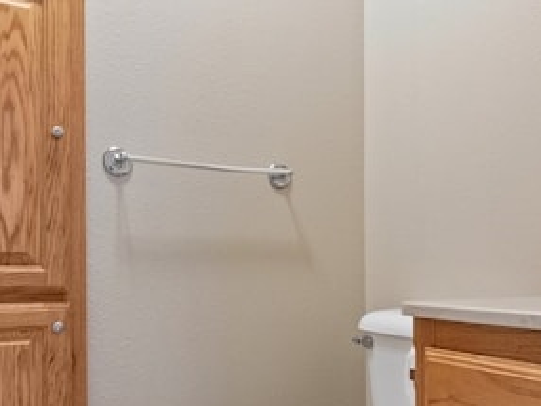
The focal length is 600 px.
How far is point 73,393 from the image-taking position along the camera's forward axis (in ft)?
4.54

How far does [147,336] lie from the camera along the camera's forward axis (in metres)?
1.50

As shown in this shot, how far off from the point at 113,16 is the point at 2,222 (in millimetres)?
562

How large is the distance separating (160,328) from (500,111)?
0.99m

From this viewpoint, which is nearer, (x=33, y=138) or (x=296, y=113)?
(x=33, y=138)

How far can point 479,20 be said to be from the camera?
1.48 metres

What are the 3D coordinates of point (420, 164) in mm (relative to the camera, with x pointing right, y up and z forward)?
(414, 101, 1632)

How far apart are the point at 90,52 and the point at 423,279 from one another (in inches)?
39.4

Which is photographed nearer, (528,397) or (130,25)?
(528,397)

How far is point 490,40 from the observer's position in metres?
1.44

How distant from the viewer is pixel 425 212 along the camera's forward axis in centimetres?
159

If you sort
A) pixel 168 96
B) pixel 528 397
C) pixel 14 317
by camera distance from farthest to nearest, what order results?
pixel 168 96, pixel 14 317, pixel 528 397

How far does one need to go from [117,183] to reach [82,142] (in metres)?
0.12

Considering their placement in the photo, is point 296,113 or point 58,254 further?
point 296,113

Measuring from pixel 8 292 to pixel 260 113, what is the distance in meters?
0.79

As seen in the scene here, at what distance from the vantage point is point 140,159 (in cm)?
153

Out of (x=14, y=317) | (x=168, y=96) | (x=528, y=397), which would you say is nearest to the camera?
(x=528, y=397)

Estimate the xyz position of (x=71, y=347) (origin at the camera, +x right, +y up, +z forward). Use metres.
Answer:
(-0.46, -0.34, 1.40)

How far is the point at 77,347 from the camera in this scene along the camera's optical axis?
4.60 feet

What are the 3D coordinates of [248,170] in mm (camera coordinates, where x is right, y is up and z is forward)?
(-54, 81, 1648)

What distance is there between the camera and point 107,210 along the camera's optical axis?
1.49 meters

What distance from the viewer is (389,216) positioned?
1729mm

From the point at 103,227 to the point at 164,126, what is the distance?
302 millimetres
